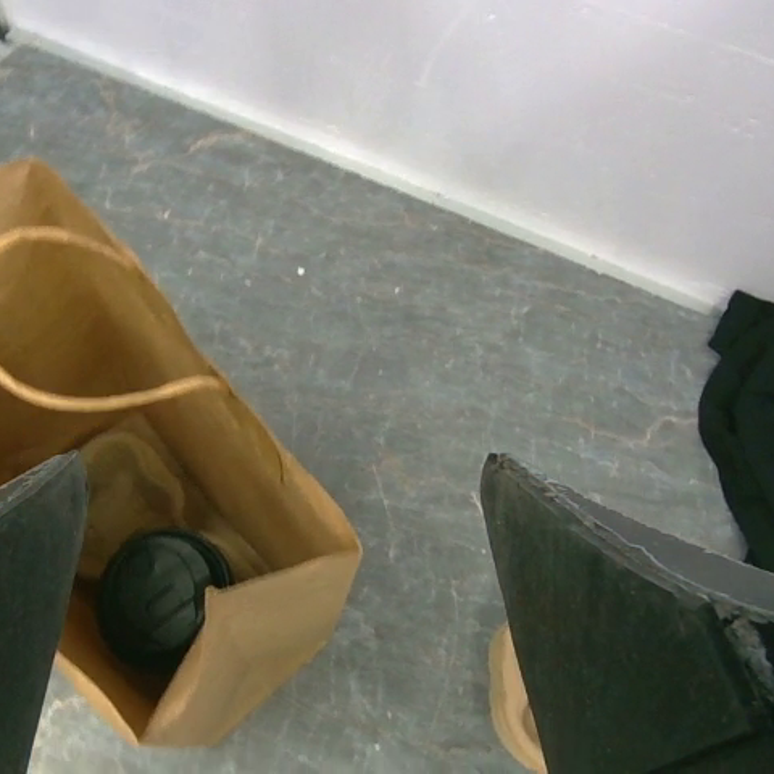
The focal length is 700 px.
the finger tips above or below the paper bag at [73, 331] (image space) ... Below.
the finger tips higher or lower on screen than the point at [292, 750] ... Higher.
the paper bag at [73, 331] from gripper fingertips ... 0.35 meters.
